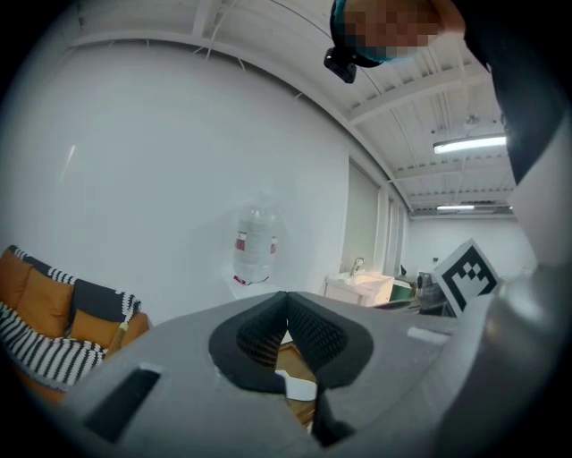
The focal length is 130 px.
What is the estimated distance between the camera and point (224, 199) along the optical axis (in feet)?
2.808

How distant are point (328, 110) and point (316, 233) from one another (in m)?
1.541

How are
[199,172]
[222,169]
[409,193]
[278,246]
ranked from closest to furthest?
[199,172] → [222,169] → [278,246] → [409,193]

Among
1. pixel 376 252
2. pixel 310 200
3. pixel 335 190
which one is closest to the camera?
pixel 310 200

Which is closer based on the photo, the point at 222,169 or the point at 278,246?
the point at 222,169

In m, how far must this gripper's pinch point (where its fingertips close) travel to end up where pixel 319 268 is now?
1.338

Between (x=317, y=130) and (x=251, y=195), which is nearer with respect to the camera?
(x=251, y=195)

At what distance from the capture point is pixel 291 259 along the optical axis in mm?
1141

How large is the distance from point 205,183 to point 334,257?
4.744 ft

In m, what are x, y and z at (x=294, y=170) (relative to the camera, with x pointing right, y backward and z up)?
(0.075, -1.172, 0.503)

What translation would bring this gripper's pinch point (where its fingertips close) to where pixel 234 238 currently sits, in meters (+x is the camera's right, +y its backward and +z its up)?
(-0.361, -0.781, -0.032)

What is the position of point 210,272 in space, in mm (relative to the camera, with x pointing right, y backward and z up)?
(-498, -798, -307)

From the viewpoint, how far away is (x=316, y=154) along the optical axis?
1.340 m

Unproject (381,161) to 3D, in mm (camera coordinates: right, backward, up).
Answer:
(1828, -2148, 1242)

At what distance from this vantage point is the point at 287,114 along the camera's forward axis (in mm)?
1136

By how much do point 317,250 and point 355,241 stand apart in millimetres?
1070

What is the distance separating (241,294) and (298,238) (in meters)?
0.693

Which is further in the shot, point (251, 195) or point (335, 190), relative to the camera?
point (335, 190)

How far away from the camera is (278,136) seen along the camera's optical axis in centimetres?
107.9

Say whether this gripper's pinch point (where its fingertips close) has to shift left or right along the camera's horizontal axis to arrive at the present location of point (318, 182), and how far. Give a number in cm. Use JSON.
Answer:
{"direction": "right", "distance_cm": 32.7}

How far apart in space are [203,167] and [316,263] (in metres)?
1.272

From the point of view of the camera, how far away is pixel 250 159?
0.949 m

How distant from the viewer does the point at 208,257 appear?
796 mm

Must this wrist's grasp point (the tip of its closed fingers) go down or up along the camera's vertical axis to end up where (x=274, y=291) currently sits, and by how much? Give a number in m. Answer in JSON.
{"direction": "down", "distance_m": 0.341}

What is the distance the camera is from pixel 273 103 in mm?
1048

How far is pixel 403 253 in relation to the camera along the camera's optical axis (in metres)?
3.644

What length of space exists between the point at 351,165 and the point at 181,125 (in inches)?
92.22
